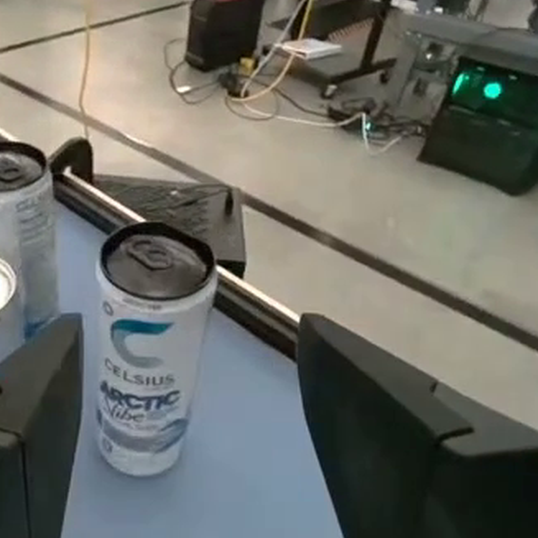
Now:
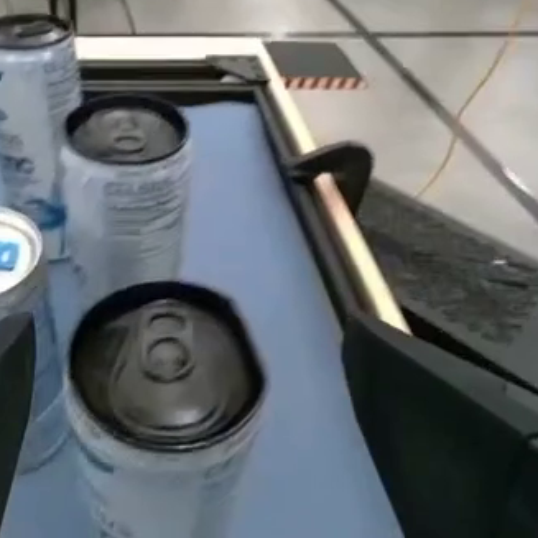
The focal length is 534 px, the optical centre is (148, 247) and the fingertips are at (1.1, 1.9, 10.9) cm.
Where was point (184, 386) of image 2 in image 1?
[174, 268]
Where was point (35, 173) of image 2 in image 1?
out of view
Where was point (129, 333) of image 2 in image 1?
[125, 256]
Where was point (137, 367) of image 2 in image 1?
[144, 267]
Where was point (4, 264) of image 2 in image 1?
out of view
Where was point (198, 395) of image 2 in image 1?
[183, 271]
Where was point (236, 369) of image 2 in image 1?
[190, 250]
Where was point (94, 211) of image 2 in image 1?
[9, 228]
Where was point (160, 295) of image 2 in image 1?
[128, 235]
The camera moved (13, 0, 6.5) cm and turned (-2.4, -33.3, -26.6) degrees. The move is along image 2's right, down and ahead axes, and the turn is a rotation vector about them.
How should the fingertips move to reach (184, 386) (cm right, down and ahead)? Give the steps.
In image 1: (174, 268)
Lens distortion: small
With the camera's turn undone = (174, 268) rotated by (2.4, 33.3, 26.6) degrees = (512, 343)
Disparity in x = 512 - 184 = 328 px
Pixels from centre = 512 - 148 = 364 px
Depth = (focal length * move right - pixels from centre * move ahead) / disparity = (534 * 13 - 364 * 6.5) / 328 = (6942 - 2366) / 328 = 4576 / 328 = 14.0 cm
Right of the camera = (x - centre x) * depth / focal length = (184 - 148) * 14.0 / 534 = 0.9 cm
Down from the camera = (y - centre y) * depth / focal length = (386 - 247) * 14.0 / 534 = 3.6 cm
From the fingertips = (right, down, depth) - fingertips = (0.9, 3.6, 14.0) - (1.1, 1.9, 10.9) = (-0.2, 1.7, 3.1) cm
Would closing now pinch that exact spot? no
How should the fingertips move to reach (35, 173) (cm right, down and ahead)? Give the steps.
In image 1: out of view, so can't triangulate
Depth ~ 33.3 cm
Right of the camera = (x - centre x) * depth / focal length = (35 - 148) * 33.3 / 534 = -7.0 cm
Down from the camera = (y - centre y) * depth / focal length = (173 - 247) * 33.3 / 534 = -4.6 cm
From the fingertips = (right, down, depth) - fingertips = (-7.0, -4.6, 33.3) - (1.1, 1.9, 10.9) = (-8.1, -6.5, 22.4) cm
Would closing now pinch that exact spot? no
